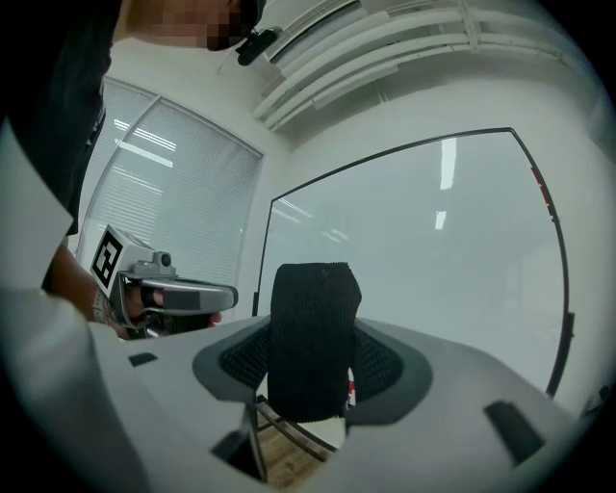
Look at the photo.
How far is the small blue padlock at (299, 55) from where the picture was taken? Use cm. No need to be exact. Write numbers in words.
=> No small blue padlock in view
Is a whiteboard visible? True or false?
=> True
